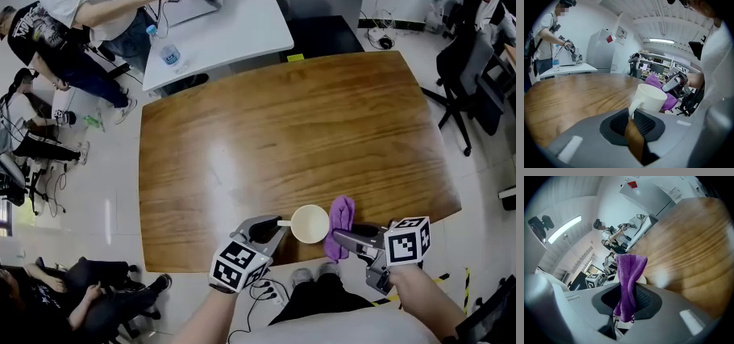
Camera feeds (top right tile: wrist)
From the camera's viewpoint, the closer of the surface at (623, 49) and the surface at (640, 48) is the surface at (623, 49).
The real-world distance between the surface at (622, 92) and the surface at (640, 48) is approximately 3607 mm.
The depth of the surface at (609, 80) is 356 mm.
Looking through the camera, the surface at (628, 127) is about 103 mm away.
As the crow flies, the surface at (595, 105) to the surface at (609, 80) is 242 mm.
From where the picture was taken, the surface at (595, 105) is about 135 mm away.
